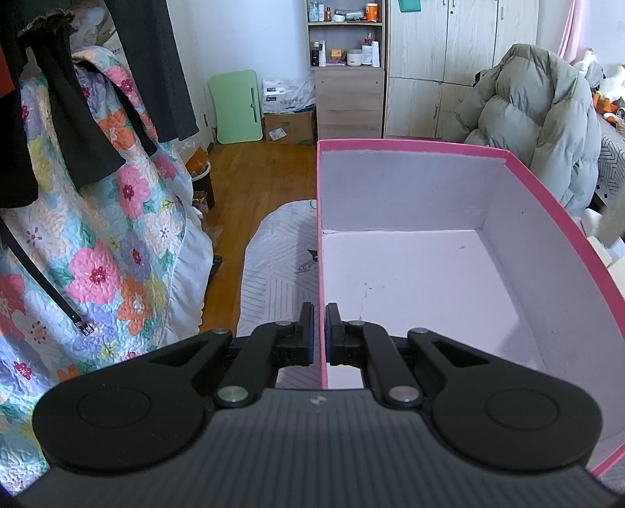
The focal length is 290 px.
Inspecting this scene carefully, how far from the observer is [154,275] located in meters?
0.832

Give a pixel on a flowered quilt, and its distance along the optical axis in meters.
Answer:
(98,254), 0.523 meters

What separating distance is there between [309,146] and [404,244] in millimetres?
1895

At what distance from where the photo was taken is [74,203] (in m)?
0.466

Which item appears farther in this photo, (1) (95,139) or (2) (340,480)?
(1) (95,139)

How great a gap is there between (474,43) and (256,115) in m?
1.678

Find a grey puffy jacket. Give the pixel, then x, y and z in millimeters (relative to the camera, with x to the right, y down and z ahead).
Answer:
[539, 129], at (726, -361, 692)

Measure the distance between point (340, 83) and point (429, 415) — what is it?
75.47 inches

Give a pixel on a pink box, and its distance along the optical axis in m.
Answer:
(410, 149), 0.254 m

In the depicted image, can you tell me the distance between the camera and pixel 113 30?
518 millimetres

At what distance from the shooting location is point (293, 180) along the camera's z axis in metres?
1.752

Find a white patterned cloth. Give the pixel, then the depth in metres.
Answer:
[281, 266], 0.279 metres

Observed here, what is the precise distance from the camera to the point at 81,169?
1.714 ft

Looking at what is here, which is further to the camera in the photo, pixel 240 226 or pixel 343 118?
pixel 343 118

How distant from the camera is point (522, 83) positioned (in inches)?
27.21

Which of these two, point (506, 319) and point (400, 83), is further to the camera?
point (400, 83)

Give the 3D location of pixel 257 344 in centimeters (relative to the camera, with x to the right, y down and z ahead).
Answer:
(-1.8, 3.1, 8.3)

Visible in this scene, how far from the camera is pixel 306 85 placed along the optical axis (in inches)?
71.34

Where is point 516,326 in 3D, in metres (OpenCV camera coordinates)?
(0.190, 0.082, 0.221)

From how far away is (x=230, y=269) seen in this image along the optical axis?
4.108ft

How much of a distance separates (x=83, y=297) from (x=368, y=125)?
73.03 inches
